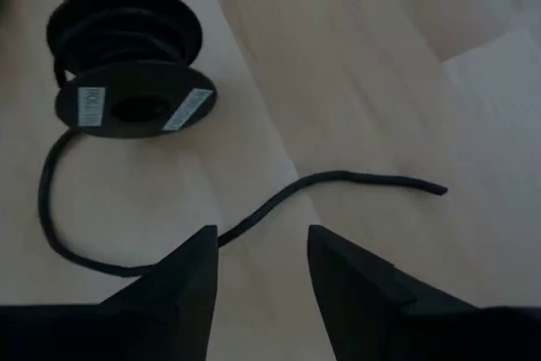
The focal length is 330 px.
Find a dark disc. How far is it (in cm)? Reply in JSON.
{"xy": [136, 99], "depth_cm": 12.9}
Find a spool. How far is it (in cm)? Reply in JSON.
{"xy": [125, 43], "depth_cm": 12.1}
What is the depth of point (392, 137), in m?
0.146
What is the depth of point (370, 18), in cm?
16.1
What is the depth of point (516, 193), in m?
0.130
